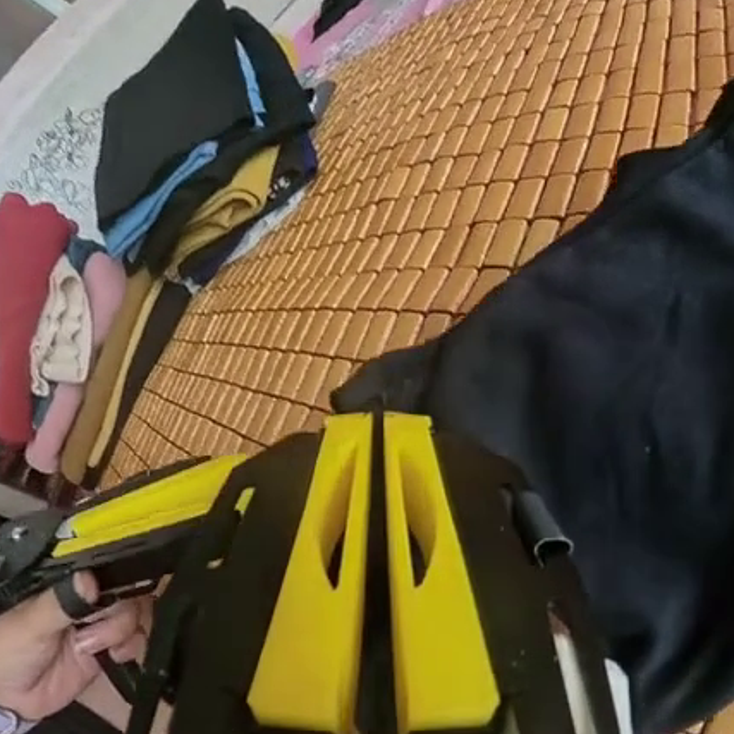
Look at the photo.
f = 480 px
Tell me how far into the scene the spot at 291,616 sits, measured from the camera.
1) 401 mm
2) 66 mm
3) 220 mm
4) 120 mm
2)
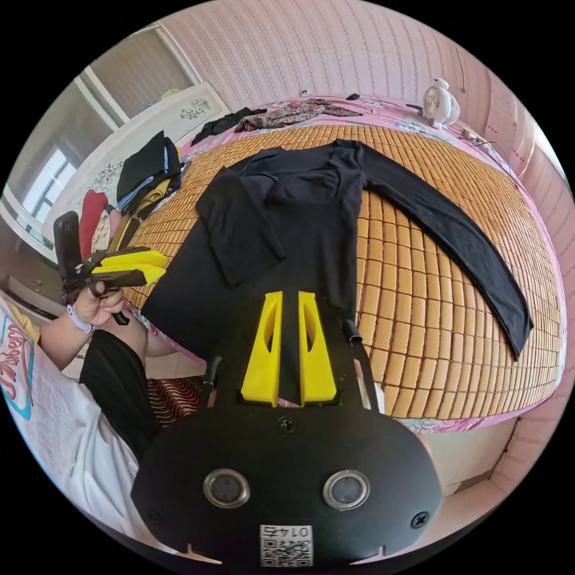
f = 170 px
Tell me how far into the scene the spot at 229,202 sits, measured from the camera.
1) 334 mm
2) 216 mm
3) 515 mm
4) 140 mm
1)
